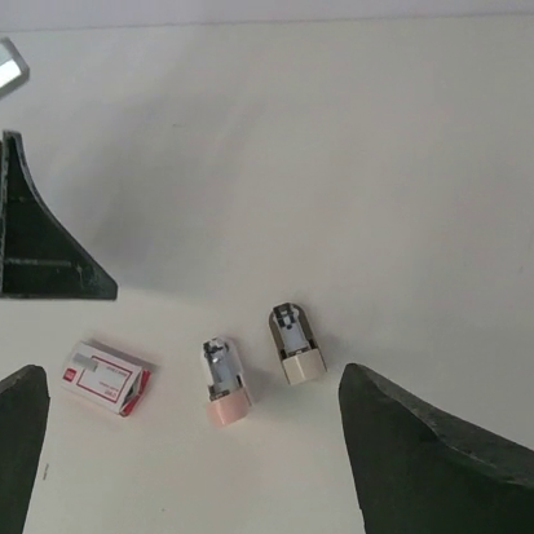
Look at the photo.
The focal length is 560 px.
* **the box measured width:** 0.042 metres
